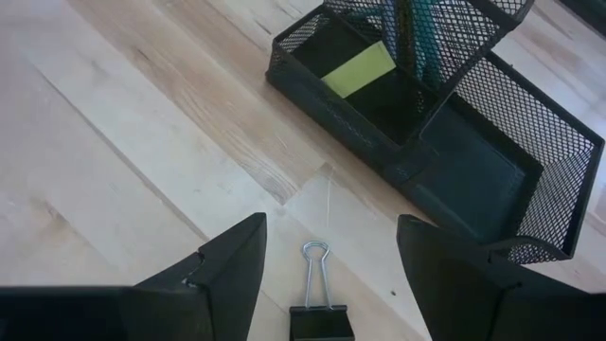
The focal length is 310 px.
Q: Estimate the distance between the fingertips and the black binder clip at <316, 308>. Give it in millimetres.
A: 86mm
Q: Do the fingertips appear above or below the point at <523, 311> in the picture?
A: above
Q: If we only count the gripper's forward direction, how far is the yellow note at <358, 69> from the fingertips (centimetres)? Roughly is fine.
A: 12cm
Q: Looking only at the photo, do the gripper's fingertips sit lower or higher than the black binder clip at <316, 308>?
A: higher
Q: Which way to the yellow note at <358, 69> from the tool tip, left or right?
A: right
